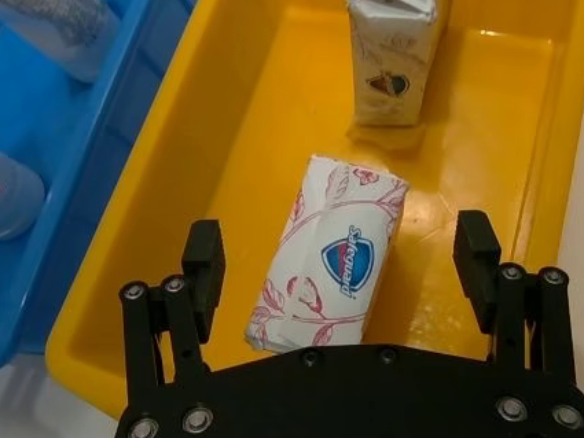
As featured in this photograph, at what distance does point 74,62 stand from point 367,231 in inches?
9.62

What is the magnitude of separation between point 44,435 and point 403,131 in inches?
9.84

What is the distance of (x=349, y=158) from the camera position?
28.7 centimetres

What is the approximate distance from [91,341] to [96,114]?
10.2cm

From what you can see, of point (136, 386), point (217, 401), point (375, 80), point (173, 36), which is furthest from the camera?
point (173, 36)

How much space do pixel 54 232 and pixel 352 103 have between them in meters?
0.163

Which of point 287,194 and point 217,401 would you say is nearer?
point 217,401

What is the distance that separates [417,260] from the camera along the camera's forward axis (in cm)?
26.6

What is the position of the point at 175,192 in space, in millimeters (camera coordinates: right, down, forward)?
(-57, -13, 268)

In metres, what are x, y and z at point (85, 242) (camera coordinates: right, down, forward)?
(-0.101, 0.011, 0.271)

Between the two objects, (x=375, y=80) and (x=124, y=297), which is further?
(x=375, y=80)

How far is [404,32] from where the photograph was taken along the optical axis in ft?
0.628

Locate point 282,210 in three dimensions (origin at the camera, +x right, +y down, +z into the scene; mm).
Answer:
(-5, -5, 288)

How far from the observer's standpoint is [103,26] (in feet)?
1.050

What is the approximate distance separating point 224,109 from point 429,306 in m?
0.146

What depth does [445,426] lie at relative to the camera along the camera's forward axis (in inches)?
4.27

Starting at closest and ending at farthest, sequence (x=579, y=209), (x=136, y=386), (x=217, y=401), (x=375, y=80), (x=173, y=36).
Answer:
(x=217, y=401) < (x=136, y=386) < (x=375, y=80) < (x=579, y=209) < (x=173, y=36)

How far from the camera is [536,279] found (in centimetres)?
15.3

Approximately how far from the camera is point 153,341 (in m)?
0.151

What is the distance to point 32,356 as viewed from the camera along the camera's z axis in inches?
12.34

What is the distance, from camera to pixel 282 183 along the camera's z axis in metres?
0.293

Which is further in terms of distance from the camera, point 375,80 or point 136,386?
point 375,80

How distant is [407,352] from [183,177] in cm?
17.5
